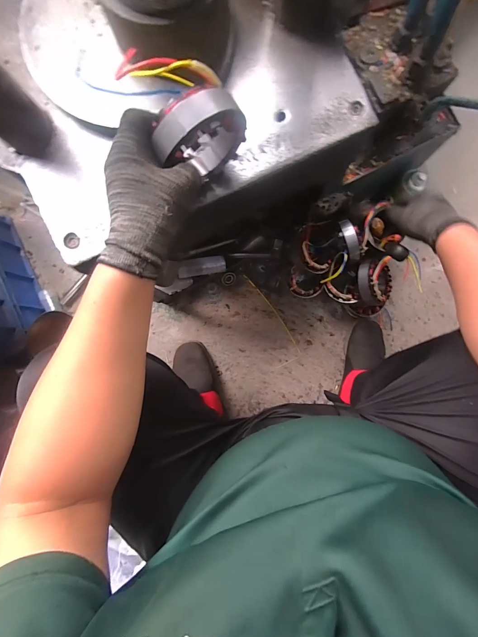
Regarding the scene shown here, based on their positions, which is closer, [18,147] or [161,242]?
[161,242]

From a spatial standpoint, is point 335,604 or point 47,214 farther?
point 47,214

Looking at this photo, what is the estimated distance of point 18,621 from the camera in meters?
0.199

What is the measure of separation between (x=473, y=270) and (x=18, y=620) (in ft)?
1.731

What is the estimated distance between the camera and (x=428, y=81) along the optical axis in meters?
0.489

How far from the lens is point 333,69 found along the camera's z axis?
1.312ft

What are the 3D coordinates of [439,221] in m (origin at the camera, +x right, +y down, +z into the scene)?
(0.304, -0.146, 0.436)

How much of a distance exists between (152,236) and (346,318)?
2.169 ft

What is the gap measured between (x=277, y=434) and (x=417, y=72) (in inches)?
23.61

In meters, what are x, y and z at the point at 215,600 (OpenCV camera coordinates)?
(-0.015, 0.190, 0.201)

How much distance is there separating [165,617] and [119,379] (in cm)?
19.0

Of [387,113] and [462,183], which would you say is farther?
[462,183]

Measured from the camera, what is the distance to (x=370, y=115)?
399 millimetres

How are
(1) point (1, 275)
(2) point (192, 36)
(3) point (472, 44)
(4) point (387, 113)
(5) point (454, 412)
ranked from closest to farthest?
(2) point (192, 36) < (5) point (454, 412) < (4) point (387, 113) < (1) point (1, 275) < (3) point (472, 44)

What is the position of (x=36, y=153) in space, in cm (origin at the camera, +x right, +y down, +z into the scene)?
(-26.7, -21.9, 40.8)

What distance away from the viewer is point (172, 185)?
0.277 meters

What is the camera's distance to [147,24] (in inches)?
12.73

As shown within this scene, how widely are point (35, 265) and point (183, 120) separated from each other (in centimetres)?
76.0

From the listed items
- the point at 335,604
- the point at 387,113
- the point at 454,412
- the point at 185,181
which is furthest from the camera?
the point at 387,113

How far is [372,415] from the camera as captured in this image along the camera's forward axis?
0.462 metres

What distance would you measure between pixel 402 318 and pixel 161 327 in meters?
0.671

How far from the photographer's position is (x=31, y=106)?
37.2 cm

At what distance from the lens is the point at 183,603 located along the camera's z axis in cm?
19.5
